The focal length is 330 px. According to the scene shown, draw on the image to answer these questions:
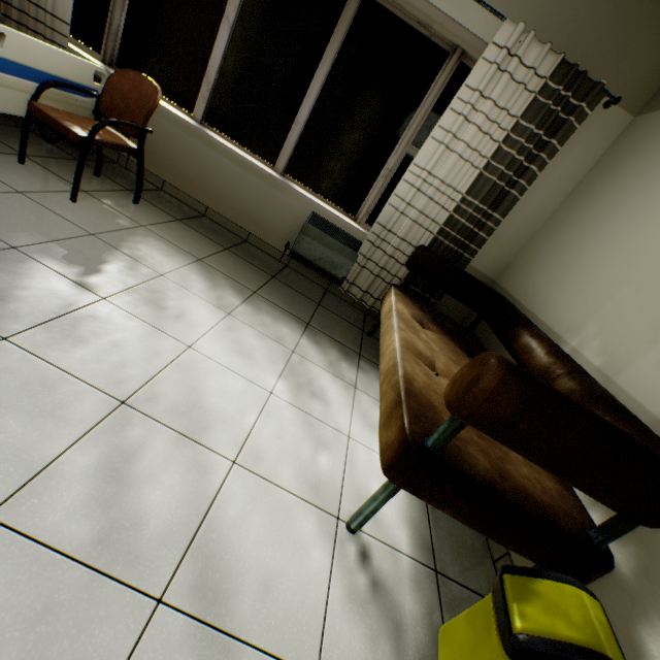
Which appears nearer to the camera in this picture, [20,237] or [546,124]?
[20,237]

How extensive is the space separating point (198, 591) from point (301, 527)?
42 cm

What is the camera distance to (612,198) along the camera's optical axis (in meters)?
2.37

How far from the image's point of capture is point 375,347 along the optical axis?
306 centimetres

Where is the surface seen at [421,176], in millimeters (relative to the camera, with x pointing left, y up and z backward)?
(-803, 1347, -2902)

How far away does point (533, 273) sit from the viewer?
2764mm

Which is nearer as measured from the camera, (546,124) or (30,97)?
(30,97)

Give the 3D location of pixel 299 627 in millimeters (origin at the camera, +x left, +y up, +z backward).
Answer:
(94, -920, -1021)

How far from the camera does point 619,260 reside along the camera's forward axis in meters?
2.00

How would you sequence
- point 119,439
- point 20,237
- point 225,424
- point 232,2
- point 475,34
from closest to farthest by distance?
point 119,439 < point 225,424 < point 20,237 < point 475,34 < point 232,2

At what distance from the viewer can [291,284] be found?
127 inches

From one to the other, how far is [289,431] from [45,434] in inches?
37.0

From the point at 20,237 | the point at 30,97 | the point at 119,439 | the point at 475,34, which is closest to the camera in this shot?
the point at 119,439

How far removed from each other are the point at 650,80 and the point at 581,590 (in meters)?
3.59

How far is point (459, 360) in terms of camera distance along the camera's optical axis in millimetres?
2146

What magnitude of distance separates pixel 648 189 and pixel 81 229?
11.9 feet

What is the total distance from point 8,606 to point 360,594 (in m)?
1.01

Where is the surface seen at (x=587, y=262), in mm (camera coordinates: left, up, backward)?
(-1750, 459, -2244)

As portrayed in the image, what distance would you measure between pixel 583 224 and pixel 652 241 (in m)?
0.74

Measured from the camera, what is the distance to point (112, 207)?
257 centimetres

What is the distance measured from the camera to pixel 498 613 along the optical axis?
3.34 feet

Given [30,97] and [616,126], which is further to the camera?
[616,126]

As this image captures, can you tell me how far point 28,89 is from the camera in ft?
7.12
